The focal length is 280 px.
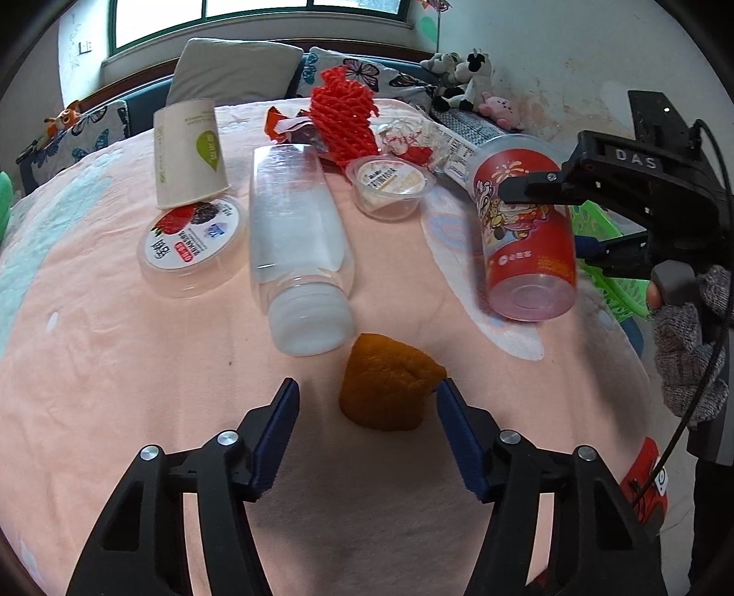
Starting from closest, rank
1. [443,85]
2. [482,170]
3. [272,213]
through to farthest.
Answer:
[272,213], [482,170], [443,85]

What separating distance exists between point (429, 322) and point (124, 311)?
0.205 metres

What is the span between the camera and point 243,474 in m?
0.062

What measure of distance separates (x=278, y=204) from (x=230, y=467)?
144mm

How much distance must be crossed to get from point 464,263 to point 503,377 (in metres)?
0.093

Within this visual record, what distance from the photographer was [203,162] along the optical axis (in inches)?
6.46

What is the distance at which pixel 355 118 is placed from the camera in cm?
18.5

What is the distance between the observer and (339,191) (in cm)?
23.3

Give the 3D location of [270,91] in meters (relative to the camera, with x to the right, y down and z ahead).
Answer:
(-0.362, -0.841, 0.790)

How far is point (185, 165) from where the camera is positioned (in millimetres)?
156

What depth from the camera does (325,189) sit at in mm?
172

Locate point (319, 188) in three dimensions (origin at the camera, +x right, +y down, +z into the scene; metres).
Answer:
(-0.030, -0.080, 0.170)

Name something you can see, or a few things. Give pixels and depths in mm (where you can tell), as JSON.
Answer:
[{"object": "pink blanket", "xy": [115, 367]}, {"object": "small jelly cup", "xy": [390, 184], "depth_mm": 212}, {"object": "round berry-printed lid", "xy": [193, 239], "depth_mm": 159}, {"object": "clear bottle", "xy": [298, 239]}, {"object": "orange peel", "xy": [388, 383], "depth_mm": 121}, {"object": "paper cup", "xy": [188, 151], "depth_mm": 152}]

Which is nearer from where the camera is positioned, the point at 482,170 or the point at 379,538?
the point at 379,538

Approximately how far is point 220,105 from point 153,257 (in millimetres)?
997

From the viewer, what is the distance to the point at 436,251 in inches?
8.22

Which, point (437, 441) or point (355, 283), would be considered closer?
point (437, 441)

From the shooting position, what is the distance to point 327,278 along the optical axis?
13.3 centimetres
